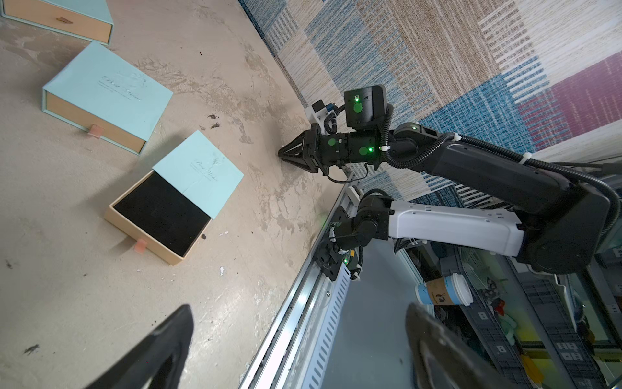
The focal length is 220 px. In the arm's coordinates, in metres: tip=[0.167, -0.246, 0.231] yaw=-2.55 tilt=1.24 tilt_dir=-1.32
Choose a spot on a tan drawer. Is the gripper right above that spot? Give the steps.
Tan drawer: pixel (87, 23)
Going straight down, the gripper lands at: (153, 338)
Offset right in the image ~ -0.192 m
Offset up in the image ~ 0.297 m
Image right, in the arm's axes = (cos(yaw), sin(yaw)) = (cos(-2.55), sin(-2.55)) = (-0.830, -0.558)
Image up, in the arm's axes = (-sin(yaw), cos(yaw)) = (0.558, -0.830)
Move = offset right * image right + offset up * image up = -0.192 * (-0.830, -0.558) + 0.297 * (0.558, -0.830) = (0.325, -0.139) m
New position = tip + move = (0.167, -0.246) + (0.325, -0.139) = (0.492, -0.385) m
Length of the move = sqrt(0.325**2 + (-0.139)**2) = 0.353 m
Lined up (within 0.02 m)? 0.353 >= 0.02, so no
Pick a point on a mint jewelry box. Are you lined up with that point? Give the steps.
Mint jewelry box: pixel (100, 95)
Going straight down, the gripper lands at: (153, 338)
Offset right in the image ~ -0.138 m
Offset up in the image ~ 0.204 m
Image right, in the arm's axes = (cos(yaw), sin(yaw)) = (cos(-2.55), sin(-2.55)) = (-0.830, -0.558)
Image up, in the arm's axes = (-sin(yaw), cos(yaw)) = (0.558, -0.830)
Move = offset right * image right + offset up * image up = -0.138 * (-0.830, -0.558) + 0.204 * (0.558, -0.830) = (0.228, -0.092) m
New position = tip + move = (0.167, -0.246) + (0.228, -0.092) = (0.395, -0.338) m
Length of the move = sqrt(0.228**2 + (-0.092)**2) = 0.246 m
Lined up (within 0.02 m)? 0.246 >= 0.02, so no
